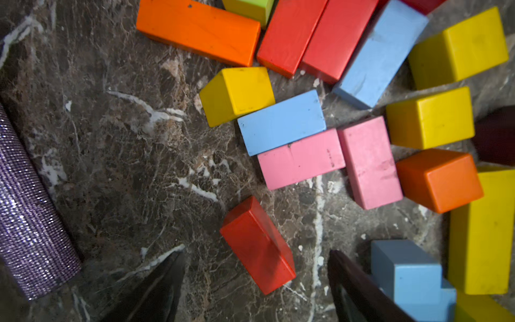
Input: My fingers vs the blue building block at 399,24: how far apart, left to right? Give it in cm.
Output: Right: 9.5 cm.
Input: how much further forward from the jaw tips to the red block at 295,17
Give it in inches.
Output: 3.4 in.
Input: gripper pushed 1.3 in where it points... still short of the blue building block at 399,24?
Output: Yes.
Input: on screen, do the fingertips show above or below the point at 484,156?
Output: Below.
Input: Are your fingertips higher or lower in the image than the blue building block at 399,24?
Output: Lower.
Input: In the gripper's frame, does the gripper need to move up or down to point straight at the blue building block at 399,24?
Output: Up.
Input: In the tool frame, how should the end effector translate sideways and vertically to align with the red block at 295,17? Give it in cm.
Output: Right: 2.9 cm / up: 11.1 cm.
